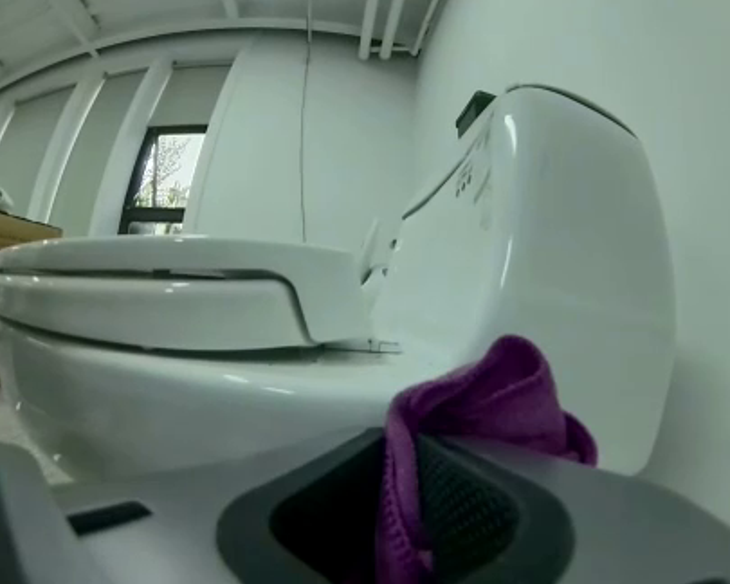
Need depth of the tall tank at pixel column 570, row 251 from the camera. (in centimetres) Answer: 13.0 cm
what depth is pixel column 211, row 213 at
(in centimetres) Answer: 171.2 cm
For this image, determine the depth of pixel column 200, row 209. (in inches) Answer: 67.2 in
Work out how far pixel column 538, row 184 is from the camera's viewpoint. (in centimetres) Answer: 13.8 cm
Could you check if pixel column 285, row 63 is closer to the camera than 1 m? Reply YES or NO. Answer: NO
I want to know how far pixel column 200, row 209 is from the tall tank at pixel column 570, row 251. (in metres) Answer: 2.074 m
